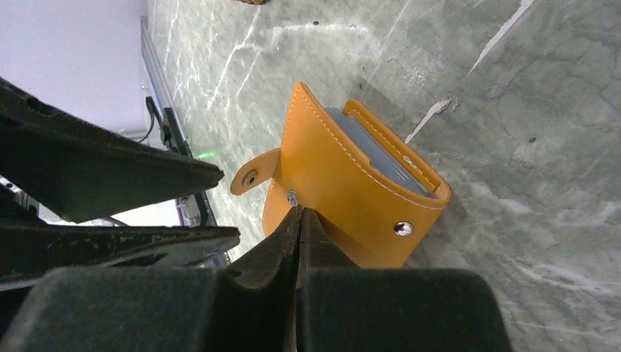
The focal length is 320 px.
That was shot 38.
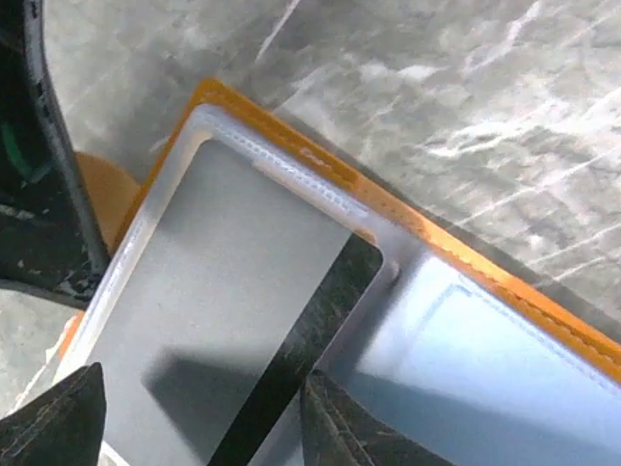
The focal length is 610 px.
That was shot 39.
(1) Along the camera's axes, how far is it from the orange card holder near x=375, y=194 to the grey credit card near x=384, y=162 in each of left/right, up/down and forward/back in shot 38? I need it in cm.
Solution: Right: 0.5 cm, up: 1.1 cm and forward: 0.9 cm
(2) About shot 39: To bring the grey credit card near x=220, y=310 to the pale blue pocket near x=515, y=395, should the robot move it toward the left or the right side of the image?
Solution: Right
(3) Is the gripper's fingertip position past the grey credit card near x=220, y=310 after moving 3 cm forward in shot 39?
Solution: Yes
